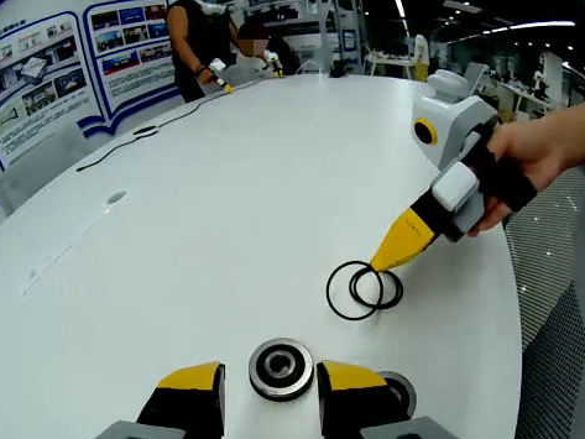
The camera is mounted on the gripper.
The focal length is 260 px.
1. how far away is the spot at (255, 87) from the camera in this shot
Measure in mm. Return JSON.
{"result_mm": 1228}
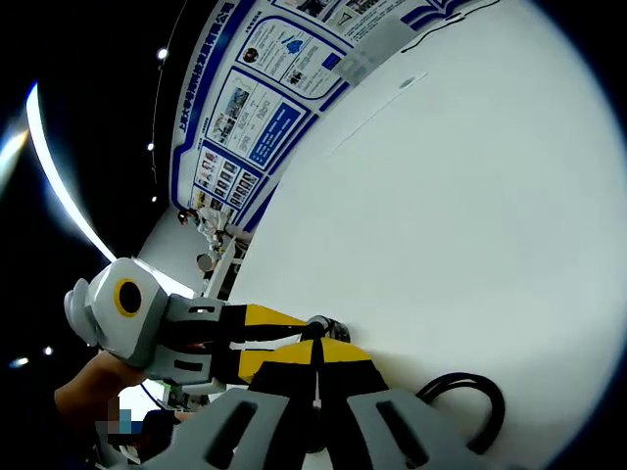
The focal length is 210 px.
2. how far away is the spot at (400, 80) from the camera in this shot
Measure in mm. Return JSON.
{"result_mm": 315}
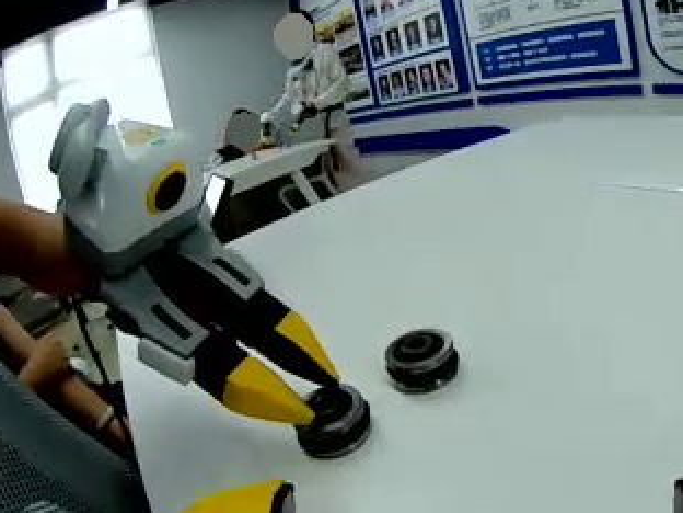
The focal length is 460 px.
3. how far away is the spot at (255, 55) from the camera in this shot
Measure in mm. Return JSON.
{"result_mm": 4211}
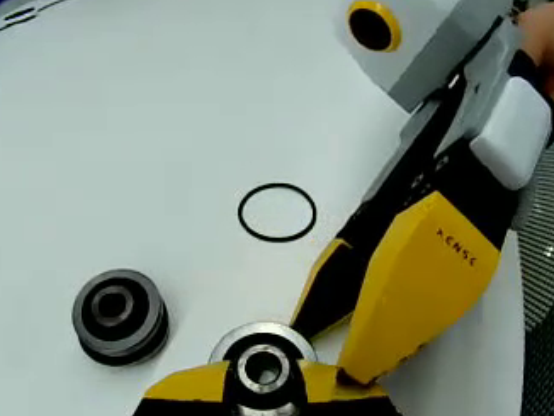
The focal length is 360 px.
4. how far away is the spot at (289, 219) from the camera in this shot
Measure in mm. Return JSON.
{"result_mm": 201}
